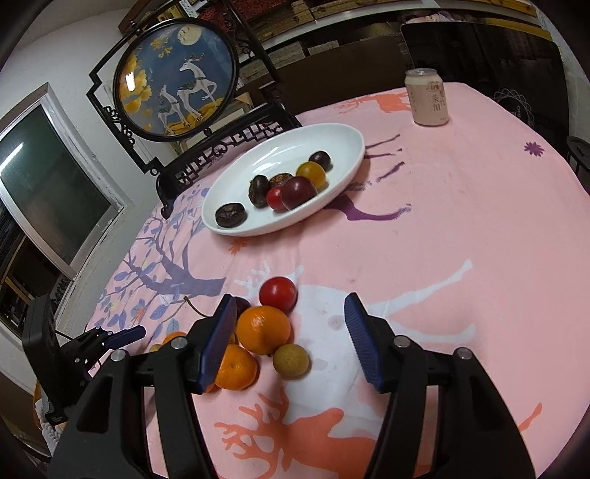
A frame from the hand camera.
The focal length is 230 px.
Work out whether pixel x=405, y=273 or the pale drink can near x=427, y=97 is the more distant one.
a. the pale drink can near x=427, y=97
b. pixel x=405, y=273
a. the pale drink can near x=427, y=97
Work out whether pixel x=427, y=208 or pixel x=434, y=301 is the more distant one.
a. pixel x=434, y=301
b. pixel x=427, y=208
b. pixel x=427, y=208
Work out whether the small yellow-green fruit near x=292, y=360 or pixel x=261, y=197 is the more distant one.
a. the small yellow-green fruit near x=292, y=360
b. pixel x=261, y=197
b. pixel x=261, y=197
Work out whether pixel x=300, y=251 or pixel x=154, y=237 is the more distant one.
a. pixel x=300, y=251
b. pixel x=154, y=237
b. pixel x=154, y=237
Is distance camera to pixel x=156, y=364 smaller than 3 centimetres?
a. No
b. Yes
a. No
